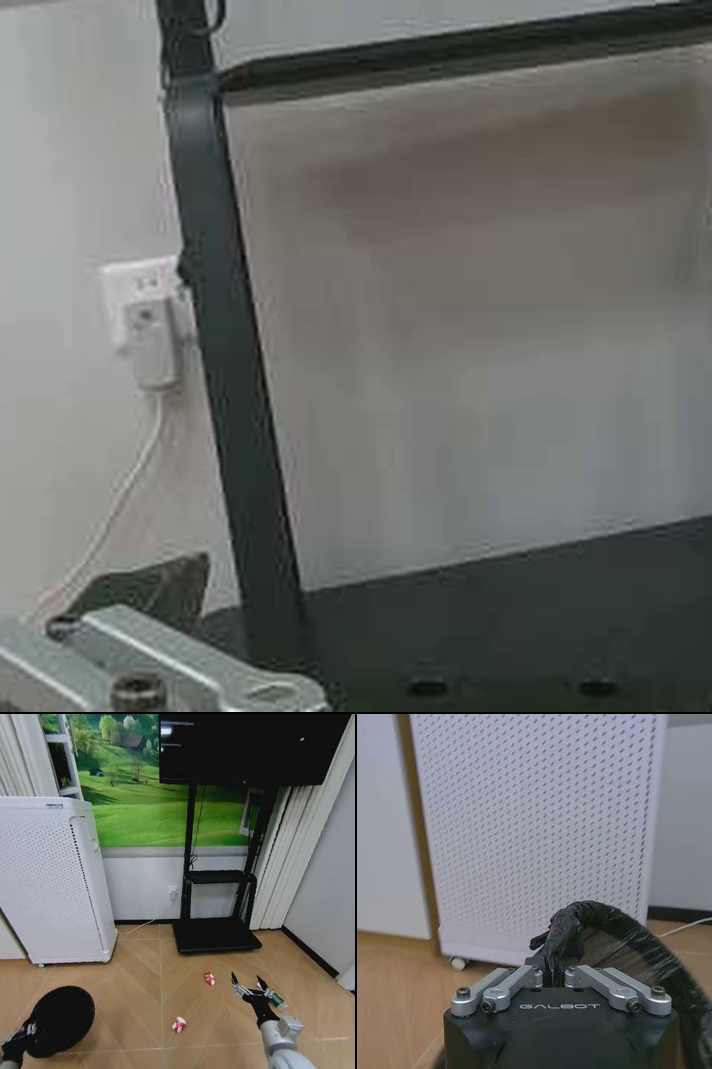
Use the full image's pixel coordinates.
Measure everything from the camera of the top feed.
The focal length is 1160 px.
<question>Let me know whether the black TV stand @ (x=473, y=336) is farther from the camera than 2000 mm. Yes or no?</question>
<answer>no</answer>
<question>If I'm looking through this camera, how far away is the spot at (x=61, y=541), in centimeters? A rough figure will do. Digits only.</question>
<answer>120</answer>
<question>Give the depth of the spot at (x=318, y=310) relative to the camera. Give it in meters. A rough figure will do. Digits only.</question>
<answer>1.17</answer>
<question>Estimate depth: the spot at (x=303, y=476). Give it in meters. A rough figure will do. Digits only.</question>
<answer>1.20</answer>
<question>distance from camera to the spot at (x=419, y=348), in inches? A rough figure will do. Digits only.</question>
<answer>47</answer>
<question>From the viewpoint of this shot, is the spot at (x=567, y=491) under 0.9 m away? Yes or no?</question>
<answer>no</answer>
